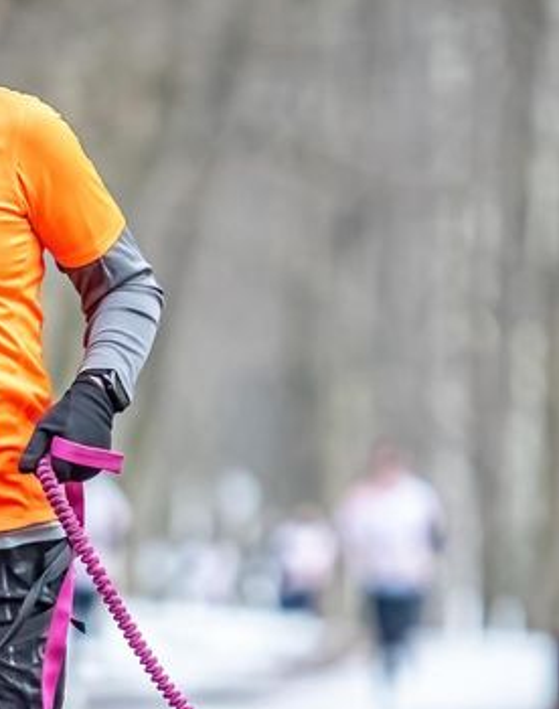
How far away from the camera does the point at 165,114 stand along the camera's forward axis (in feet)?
234

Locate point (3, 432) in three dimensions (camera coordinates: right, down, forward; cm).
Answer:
(-55, 16, 1101)

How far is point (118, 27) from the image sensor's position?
6752 cm

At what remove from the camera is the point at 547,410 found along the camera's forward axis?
5592 centimetres

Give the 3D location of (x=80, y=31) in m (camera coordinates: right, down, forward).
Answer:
(-2.23, -3.61, 61.56)

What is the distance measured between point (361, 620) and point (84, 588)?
32.4 m

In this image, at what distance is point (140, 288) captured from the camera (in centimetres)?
1151

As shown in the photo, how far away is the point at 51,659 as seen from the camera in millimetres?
11110

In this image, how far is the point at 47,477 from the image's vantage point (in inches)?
428

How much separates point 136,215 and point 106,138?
278 centimetres

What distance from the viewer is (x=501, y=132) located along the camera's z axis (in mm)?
78580

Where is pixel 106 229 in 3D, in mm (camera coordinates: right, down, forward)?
(-354, -255, 11260)

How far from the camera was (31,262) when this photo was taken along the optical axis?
11.2 metres

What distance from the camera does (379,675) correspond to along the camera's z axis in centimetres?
4766
